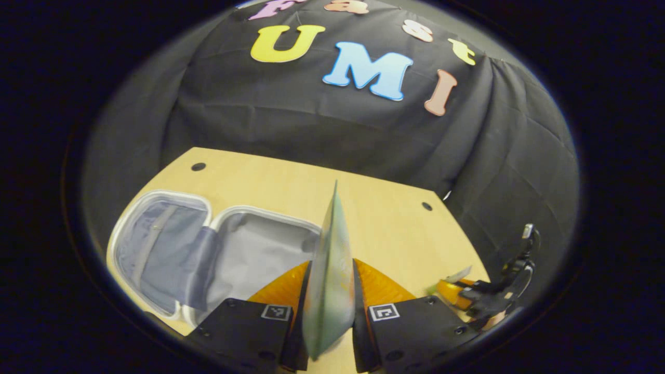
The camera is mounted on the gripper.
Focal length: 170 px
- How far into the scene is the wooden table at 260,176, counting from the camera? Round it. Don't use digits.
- Fifty centimetres
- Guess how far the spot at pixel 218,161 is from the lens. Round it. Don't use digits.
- Fifty-one centimetres
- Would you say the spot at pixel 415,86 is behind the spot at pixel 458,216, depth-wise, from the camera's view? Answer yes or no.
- No
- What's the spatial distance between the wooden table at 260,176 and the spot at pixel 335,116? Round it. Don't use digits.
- Fifty-two centimetres
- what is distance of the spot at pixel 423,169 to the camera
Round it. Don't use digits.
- Ninety-five centimetres
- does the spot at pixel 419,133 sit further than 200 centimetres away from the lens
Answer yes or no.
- No
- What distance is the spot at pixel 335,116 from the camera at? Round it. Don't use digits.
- Seventy-six centimetres
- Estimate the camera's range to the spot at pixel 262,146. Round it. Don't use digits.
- Eighty-one centimetres
